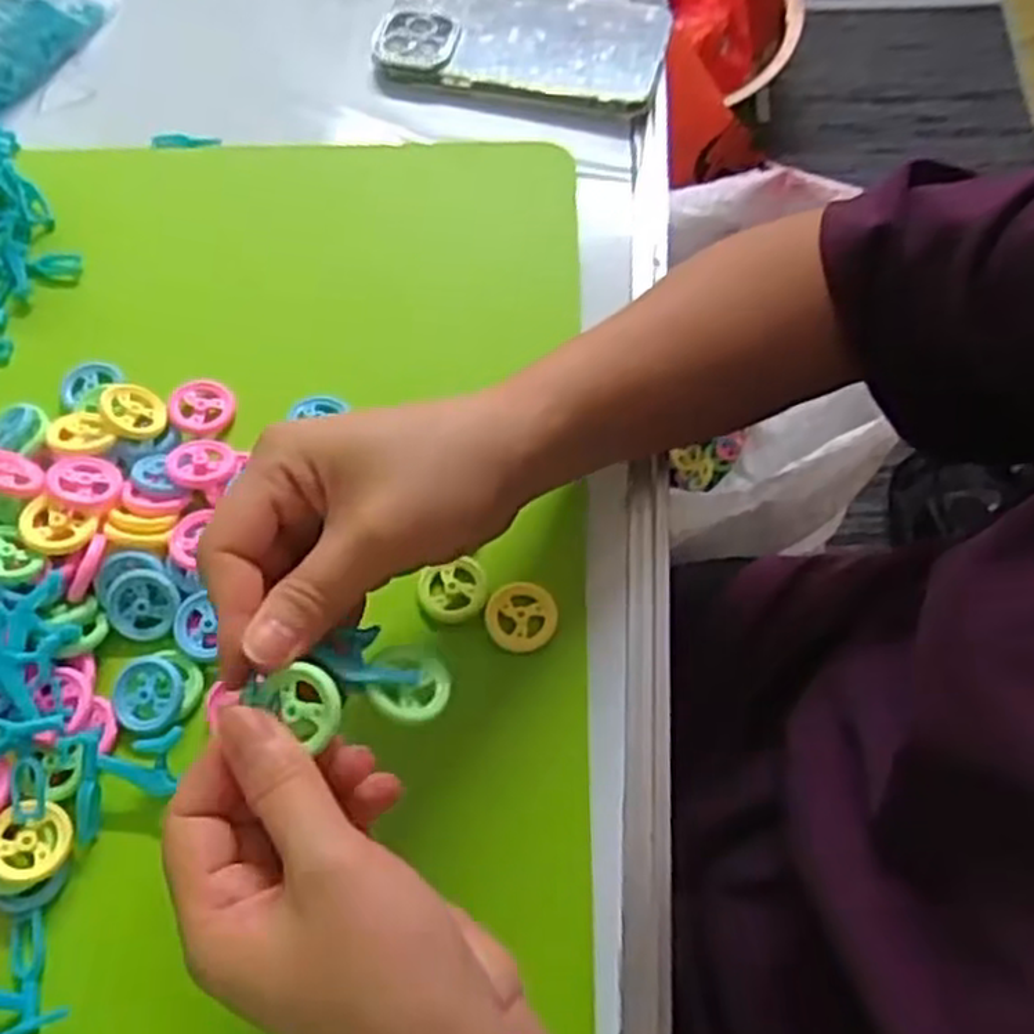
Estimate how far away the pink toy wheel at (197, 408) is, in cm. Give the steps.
Opposite edges: (167, 407), (236, 407)
Real size ≈ 3.3 cm
Apparent size = 236 − 167 = 69 px
Focal length ≈ 960 px
Distance = focal length × real size / apparent size = 960 × 3.3 / 69 = 45.9 cm
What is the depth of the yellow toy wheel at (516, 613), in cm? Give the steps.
Opposite edges: (483, 617), (559, 617)
Real size ≈ 3.2 cm
Apparent size = 559 − 483 = 76 px
Distance = focal length × real size / apparent size = 960 × 3.2 / 76 = 40.4 cm
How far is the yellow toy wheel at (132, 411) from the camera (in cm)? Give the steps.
Opposite edges: (99, 411), (167, 412)
Real size ≈ 3.2 cm
Apparent size = √((167 − 99)² + (412 − 411)²) = 68 px
Distance = focal length × real size / apparent size = 960 × 3.2 / 68 = 45.2 cm
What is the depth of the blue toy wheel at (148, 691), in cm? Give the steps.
Opposite edges: (147, 656), (147, 735)
Real size ≈ 3.2 cm
Apparent size = 735 − 656 = 79 px
Distance = focal length × real size / apparent size = 960 × 3.2 / 79 = 38.9 cm
